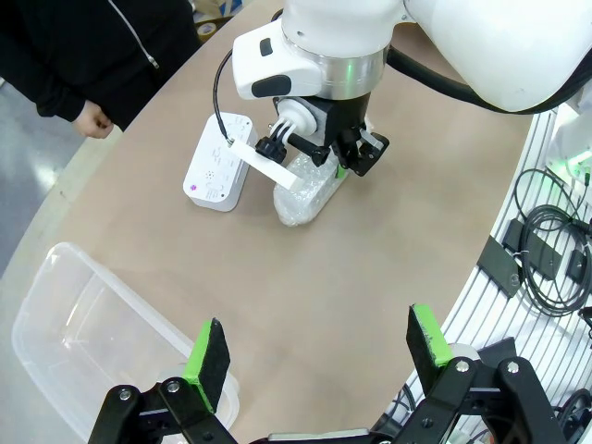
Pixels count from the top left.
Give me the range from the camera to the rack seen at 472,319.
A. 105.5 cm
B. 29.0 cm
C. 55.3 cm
C
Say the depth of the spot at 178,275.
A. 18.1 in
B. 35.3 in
A
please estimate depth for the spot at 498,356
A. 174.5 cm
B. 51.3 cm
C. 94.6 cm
B
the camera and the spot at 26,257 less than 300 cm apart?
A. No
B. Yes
B
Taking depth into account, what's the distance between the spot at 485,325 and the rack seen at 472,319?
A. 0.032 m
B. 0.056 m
A
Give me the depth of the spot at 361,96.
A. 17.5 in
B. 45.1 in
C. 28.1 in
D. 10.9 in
D
